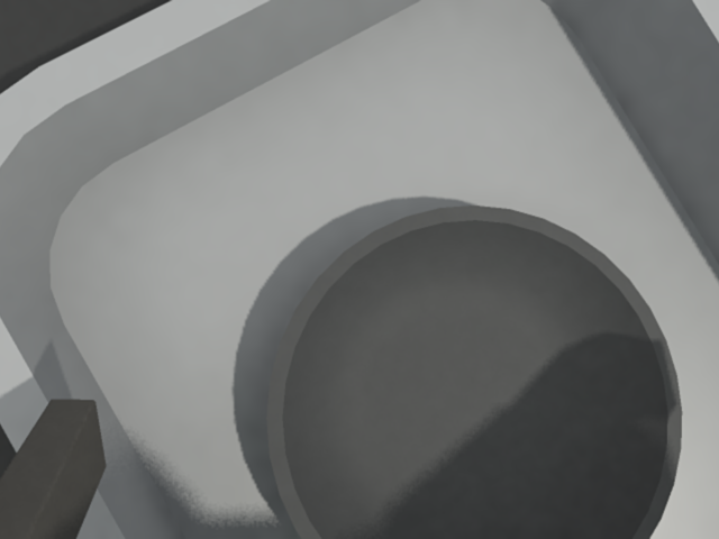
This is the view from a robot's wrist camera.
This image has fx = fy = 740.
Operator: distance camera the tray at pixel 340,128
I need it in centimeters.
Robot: Roughly 16.6cm from the viewpoint.
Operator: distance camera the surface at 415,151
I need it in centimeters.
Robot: Roughly 16.7cm from the viewpoint.
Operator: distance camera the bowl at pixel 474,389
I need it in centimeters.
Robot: Roughly 15.8cm from the viewpoint.
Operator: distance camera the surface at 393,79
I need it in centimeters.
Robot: Roughly 16.8cm from the viewpoint.
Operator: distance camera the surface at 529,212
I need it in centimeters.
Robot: Roughly 16.9cm from the viewpoint.
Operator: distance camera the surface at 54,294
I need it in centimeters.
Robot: Roughly 15.4cm from the viewpoint.
